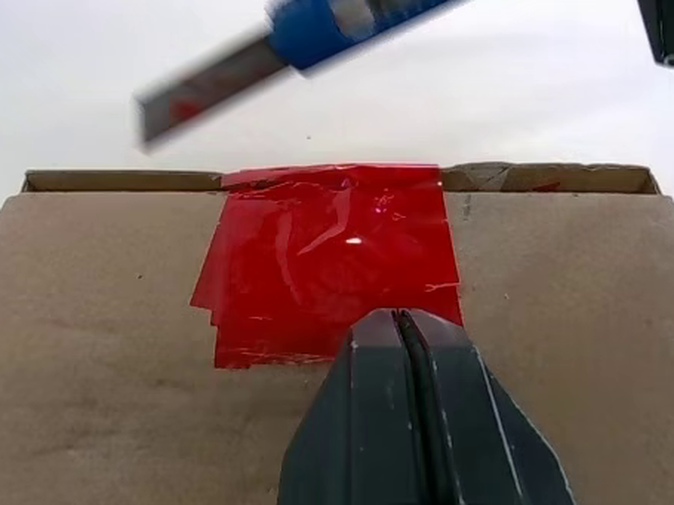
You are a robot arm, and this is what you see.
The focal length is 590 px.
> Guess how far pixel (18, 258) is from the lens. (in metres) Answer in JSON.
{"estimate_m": 0.120}
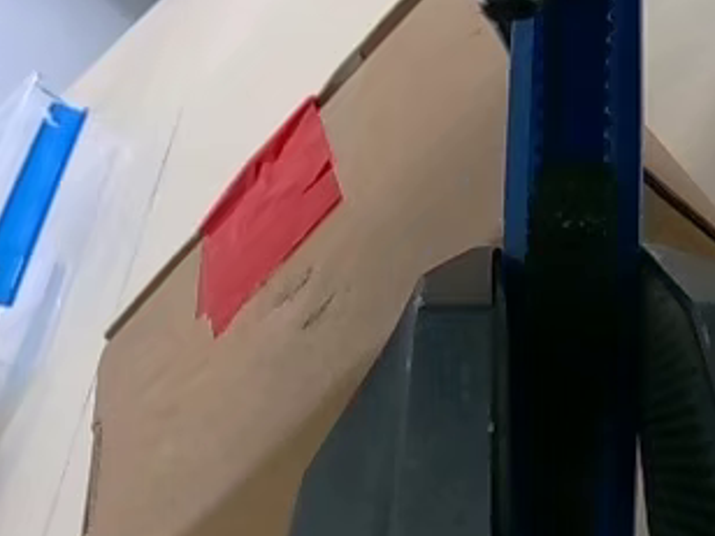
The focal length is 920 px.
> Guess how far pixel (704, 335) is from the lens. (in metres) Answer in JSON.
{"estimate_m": 0.070}
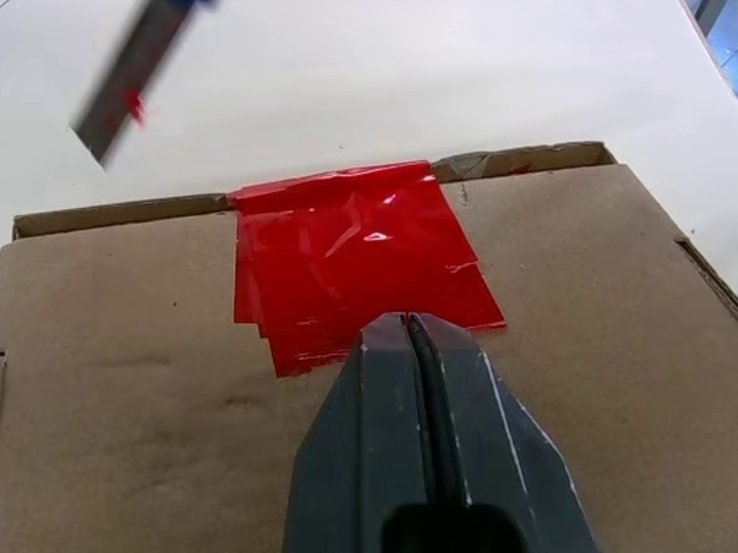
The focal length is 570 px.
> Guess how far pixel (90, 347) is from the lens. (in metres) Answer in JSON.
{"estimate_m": 0.106}
